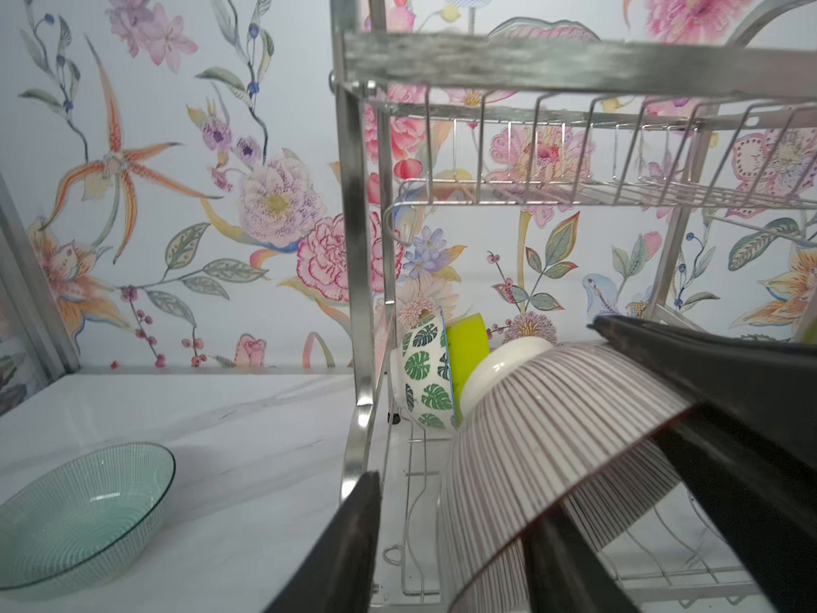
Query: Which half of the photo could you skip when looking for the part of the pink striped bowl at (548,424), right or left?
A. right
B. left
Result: B
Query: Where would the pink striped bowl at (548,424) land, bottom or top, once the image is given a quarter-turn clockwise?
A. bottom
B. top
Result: A
